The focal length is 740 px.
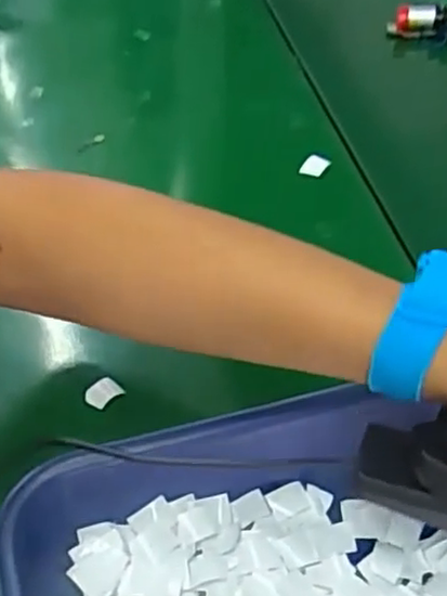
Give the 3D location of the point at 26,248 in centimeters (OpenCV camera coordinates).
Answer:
(-7.9, -1.8, 31.0)

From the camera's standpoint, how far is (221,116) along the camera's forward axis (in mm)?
553

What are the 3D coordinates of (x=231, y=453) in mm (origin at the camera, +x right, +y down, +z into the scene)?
(4, 73, 342)

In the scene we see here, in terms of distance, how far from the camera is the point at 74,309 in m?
0.325

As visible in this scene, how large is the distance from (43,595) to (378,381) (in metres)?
0.165

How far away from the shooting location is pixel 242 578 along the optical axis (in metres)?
0.316

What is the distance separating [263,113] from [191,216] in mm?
263

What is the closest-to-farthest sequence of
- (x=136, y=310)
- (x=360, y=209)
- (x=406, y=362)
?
1. (x=406, y=362)
2. (x=136, y=310)
3. (x=360, y=209)

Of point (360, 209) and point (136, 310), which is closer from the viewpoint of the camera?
point (136, 310)

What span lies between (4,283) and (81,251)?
38 mm

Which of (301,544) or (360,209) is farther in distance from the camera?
(360,209)

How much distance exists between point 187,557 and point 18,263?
0.147 metres

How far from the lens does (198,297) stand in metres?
0.296

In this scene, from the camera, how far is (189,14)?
641 millimetres

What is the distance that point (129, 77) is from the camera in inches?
22.97

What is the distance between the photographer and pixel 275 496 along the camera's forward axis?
34.5 centimetres

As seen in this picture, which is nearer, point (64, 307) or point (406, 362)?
point (406, 362)

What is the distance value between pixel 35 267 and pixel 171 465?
106mm

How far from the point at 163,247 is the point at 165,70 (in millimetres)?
327

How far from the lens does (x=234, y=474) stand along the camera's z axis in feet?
1.126

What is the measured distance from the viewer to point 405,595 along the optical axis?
31.0 cm

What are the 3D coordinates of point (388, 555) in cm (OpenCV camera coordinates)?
(7.5, 11.8, 32.4)

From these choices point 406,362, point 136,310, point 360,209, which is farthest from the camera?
point 360,209
